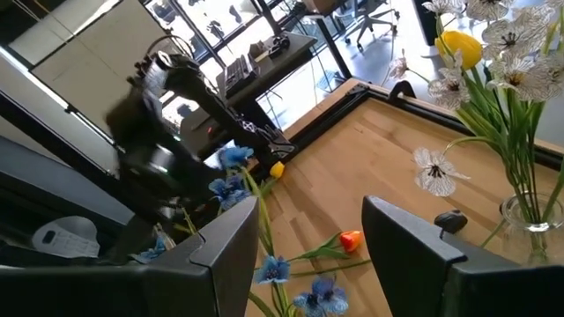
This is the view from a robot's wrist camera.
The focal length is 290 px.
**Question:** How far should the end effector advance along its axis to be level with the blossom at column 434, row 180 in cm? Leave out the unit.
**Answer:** 8.7

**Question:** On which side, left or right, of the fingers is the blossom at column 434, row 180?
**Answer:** right

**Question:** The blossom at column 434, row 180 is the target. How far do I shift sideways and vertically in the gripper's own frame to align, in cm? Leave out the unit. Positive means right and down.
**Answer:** [9.2, 2.9]

